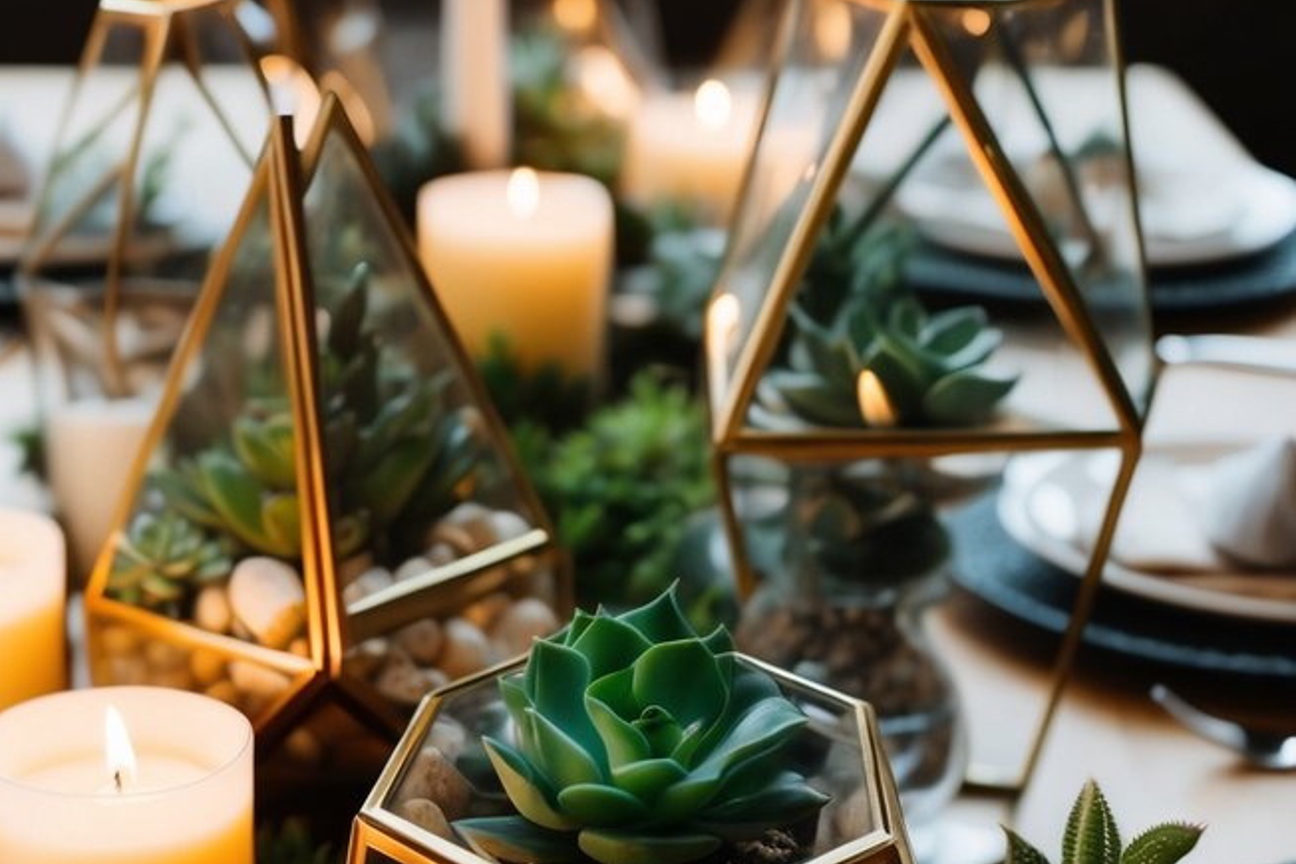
Report the depth value at the pyramid-shaped terrarium located at (933, 314). 107cm or so.
Let me know the length of the glass terrarium with succulent located at (323, 485). close to 18cm
Depth reading at the glass terrarium with succulent located at (323, 485)? The glass terrarium with succulent located at (323, 485) sits about 99cm away.
